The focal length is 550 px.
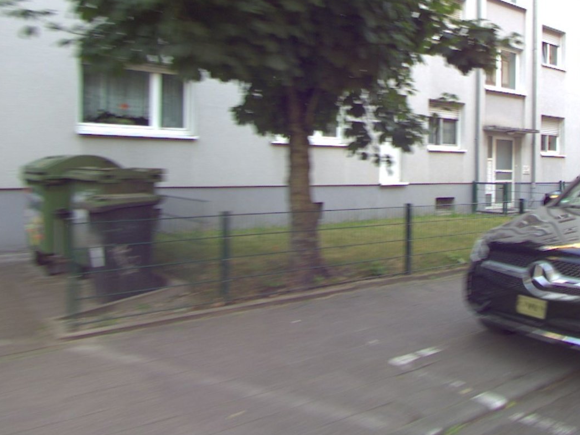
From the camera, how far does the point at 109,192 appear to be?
5747mm

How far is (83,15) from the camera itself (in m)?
6.11

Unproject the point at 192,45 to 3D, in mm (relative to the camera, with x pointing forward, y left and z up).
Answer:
(4321, 752, 1295)

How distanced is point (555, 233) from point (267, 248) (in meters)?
4.45

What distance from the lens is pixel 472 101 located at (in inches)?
576

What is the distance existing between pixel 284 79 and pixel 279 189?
6557 mm

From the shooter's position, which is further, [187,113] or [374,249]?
[187,113]

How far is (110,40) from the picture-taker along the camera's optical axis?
5.86 m

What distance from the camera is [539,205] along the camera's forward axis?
5.01 meters

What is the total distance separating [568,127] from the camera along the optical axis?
687 inches

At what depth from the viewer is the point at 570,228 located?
3995 mm

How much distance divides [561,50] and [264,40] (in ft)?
53.3

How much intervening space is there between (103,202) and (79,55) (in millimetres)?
1577

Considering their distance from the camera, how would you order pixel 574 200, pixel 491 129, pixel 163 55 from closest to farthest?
pixel 163 55, pixel 574 200, pixel 491 129

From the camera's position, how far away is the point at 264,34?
4697 mm

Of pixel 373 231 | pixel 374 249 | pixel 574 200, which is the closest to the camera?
pixel 574 200

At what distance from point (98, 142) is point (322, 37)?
5523mm

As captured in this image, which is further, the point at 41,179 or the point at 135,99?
the point at 135,99

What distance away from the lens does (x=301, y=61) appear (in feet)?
20.1

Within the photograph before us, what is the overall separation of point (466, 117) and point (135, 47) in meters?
11.1

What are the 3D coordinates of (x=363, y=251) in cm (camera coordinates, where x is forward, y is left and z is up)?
(773, -104, -46)

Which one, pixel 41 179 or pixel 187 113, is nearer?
pixel 41 179

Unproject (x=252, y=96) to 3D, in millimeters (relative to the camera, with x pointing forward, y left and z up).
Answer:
(5919, 390, 1253)
